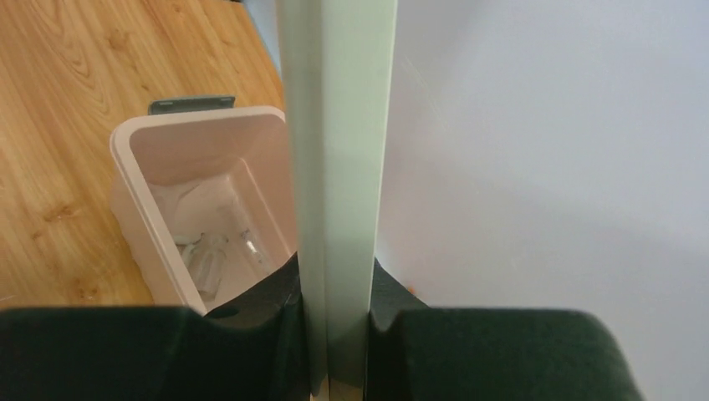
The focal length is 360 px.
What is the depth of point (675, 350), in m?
0.48
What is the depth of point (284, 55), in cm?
5.7
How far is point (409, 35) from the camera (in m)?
0.57
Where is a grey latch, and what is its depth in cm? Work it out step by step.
Location: (202, 102)
Opposite edges: (149, 107), (234, 100)
Span in the image = sqrt((234 - 149)^2 + (107 - 100)^2) = 85 px
Real span: about 9.7 cm
Depth = focal length * real span / span in the image = 360 * 9.7 / 85 = 41.1 cm
